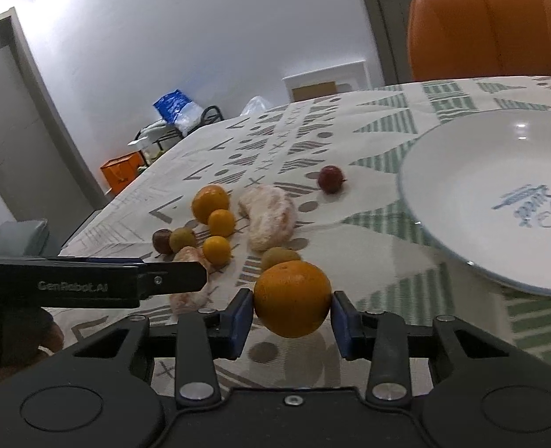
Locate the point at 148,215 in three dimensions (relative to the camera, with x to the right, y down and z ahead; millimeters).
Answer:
(-155, -9, 382)

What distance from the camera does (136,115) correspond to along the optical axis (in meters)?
2.207

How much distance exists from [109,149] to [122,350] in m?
2.902

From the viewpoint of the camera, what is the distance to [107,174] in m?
2.514

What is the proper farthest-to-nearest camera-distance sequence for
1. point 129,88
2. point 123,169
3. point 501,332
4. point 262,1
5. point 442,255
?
point 123,169, point 129,88, point 262,1, point 442,255, point 501,332

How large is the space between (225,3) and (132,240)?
171.2cm

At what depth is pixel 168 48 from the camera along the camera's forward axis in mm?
1798

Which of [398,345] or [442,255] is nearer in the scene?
[398,345]

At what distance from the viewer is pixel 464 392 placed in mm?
50

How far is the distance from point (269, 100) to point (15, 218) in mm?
2107

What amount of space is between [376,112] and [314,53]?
1410 mm

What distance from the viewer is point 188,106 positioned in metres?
1.928

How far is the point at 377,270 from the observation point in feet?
0.667

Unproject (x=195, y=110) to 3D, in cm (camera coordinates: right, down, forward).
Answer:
(-50.7, -70.4, 193.0)

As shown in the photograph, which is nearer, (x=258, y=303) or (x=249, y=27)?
(x=258, y=303)

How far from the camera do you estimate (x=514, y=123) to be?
0.737 ft

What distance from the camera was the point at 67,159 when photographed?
2.414 m
